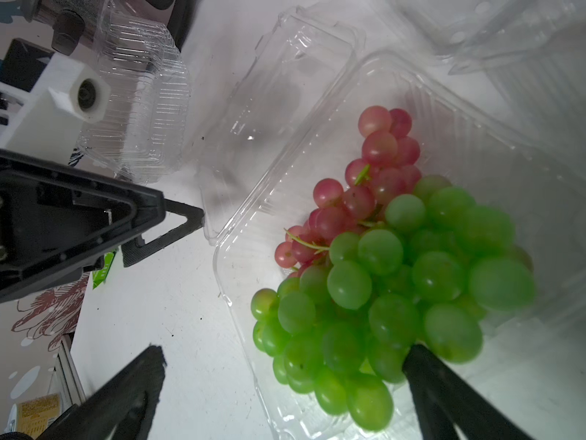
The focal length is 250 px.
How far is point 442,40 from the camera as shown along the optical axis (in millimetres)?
164

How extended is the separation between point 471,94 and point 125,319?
1.605 feet

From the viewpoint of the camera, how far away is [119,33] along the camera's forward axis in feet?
0.861

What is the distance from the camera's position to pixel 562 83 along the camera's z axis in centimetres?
12.8

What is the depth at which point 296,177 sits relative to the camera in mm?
219

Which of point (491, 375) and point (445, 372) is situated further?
point (491, 375)

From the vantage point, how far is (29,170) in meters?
0.107

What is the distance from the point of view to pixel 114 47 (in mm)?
260

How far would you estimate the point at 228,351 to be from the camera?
0.237 m

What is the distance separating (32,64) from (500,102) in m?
0.281

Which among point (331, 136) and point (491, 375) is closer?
point (491, 375)

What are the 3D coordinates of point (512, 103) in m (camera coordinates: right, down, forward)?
(0.120, -0.059, 0.138)

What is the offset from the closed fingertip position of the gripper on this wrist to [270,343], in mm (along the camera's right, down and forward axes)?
(-9, 9, 30)

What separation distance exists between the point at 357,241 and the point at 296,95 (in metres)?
0.170

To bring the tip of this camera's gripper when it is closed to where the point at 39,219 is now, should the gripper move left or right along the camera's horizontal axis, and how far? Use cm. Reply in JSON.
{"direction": "left", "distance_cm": 12.2}

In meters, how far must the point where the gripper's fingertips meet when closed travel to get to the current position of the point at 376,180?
0.091

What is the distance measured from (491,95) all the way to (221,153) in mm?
251

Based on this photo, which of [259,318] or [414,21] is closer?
[259,318]

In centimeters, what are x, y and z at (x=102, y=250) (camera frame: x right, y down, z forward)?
(-9.3, 1.4, 11.7)

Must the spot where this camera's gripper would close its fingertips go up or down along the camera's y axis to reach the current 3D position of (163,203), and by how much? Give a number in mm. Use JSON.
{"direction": "up", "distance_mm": 58}

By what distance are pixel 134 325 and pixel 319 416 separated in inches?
12.39

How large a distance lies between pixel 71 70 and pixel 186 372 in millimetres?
274

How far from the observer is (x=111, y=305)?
0.423 metres

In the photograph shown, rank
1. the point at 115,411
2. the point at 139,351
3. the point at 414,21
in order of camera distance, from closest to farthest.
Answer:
the point at 115,411
the point at 414,21
the point at 139,351

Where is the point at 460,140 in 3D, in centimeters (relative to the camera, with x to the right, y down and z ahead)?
(10.0, -4.4, 15.0)

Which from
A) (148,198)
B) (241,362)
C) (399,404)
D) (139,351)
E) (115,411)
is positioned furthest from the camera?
(139,351)

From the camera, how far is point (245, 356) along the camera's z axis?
0.224m
